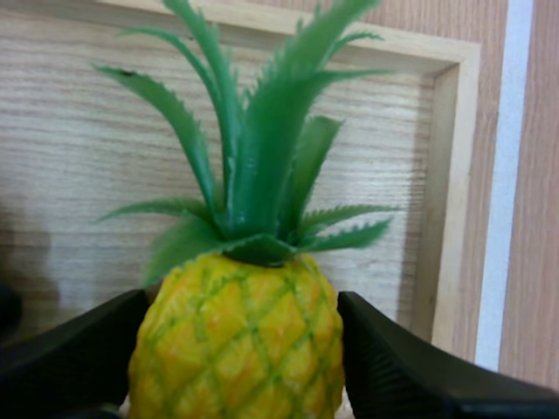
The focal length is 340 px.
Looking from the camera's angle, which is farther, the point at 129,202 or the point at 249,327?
the point at 129,202

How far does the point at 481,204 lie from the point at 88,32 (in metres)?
0.170

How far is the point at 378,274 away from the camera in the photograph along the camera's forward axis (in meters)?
0.135

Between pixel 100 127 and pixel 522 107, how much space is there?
175mm

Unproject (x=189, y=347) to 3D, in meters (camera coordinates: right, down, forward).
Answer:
(-0.019, 0.028, 0.071)

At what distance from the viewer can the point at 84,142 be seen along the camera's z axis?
11.8 centimetres

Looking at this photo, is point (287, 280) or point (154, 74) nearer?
point (287, 280)

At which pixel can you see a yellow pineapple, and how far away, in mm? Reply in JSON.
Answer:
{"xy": [240, 345], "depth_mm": 70}

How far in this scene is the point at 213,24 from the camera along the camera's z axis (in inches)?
4.16

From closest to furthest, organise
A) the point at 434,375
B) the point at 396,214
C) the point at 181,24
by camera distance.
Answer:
the point at 434,375 → the point at 181,24 → the point at 396,214

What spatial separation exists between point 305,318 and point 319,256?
2.22 inches

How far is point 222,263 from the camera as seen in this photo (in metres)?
0.080

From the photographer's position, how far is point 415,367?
2.55 inches

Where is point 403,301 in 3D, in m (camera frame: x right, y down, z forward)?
(0.050, 0.036, 0.137)

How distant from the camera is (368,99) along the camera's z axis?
5.16 inches

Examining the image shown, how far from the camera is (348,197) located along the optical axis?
5.21 inches

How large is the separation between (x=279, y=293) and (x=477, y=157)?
0.120 metres

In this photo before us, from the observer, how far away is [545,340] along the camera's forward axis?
0.157 meters
